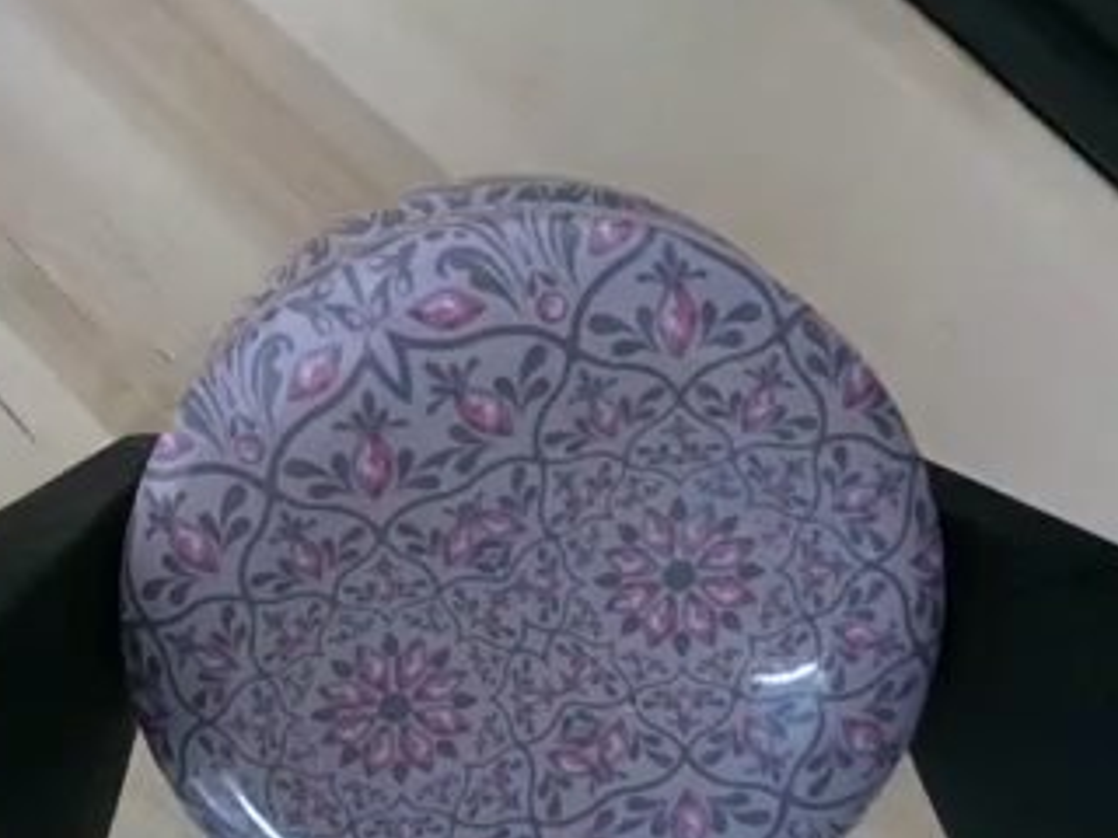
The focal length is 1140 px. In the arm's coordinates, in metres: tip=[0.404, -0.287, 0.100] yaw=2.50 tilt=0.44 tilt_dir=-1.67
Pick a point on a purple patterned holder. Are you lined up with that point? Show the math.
Purple patterned holder: pixel (532, 546)
Going straight down, the gripper lands at: (512, 489)
Gap right in the image ≈ 0.006 m
Gap up in the image ≈ 0.000 m
Image right, in the arm's axes = (cos(yaw), sin(yaw)) = (cos(2.50), sin(2.50)) = (-0.801, 0.598)
Image up, in the arm's axes = (-sin(yaw), cos(yaw)) = (-0.598, -0.801)
Move = gap right × image right + gap up × image up = 0.006 × (-0.801, 0.598) + 0.000 × (-0.598, -0.801) = (-0.005, 0.004) m
Goal = tip + move = (0.404, -0.287) + (-0.005, 0.004) = (0.399, -0.283) m
Length of the move = √((-0.005)² + 0.004²) = 0.006 m
Lined up (within 0.02 m)? 0.006 < 0.02, so yes
